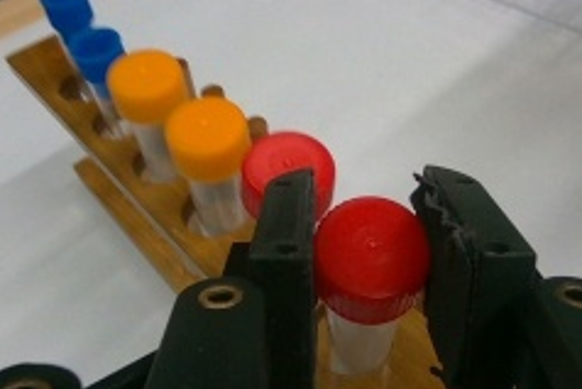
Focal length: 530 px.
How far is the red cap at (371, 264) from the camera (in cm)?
9.1
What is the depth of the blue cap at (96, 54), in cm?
16.6
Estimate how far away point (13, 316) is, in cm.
24.5
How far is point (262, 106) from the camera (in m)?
0.326
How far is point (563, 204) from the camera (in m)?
0.264
